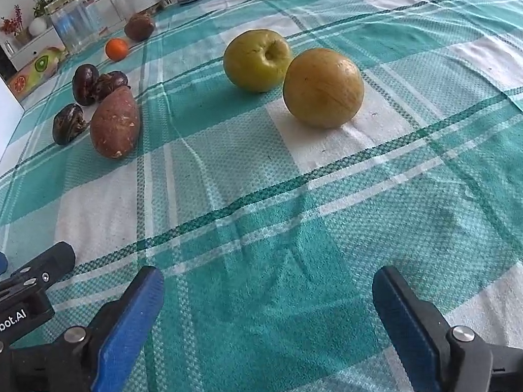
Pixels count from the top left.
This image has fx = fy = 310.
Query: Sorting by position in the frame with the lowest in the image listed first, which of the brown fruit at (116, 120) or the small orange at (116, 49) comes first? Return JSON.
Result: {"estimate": "the brown fruit"}
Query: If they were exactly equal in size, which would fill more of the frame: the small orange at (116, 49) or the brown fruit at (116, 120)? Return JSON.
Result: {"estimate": "the brown fruit"}
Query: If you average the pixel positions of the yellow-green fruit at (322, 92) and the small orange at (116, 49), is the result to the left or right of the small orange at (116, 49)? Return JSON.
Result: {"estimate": "right"}
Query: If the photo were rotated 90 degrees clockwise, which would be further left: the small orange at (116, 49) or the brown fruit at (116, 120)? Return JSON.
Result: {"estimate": "the brown fruit"}
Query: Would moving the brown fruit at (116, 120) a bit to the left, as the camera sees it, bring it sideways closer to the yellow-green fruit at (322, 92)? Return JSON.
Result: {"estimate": "no"}
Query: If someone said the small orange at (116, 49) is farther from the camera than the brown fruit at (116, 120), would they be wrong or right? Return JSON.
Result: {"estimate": "right"}
